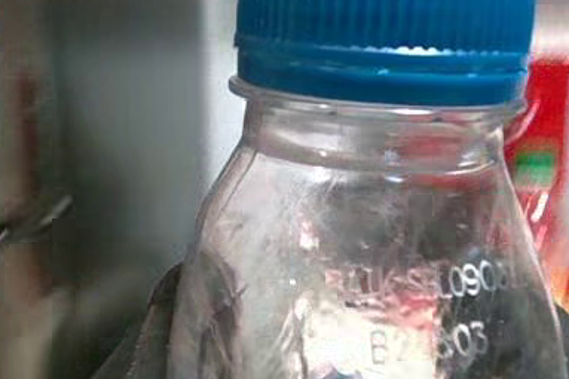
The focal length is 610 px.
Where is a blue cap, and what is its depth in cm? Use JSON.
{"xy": [430, 33], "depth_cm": 6.0}
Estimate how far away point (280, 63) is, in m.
0.064
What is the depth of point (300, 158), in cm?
7.0
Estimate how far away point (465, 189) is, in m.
0.068
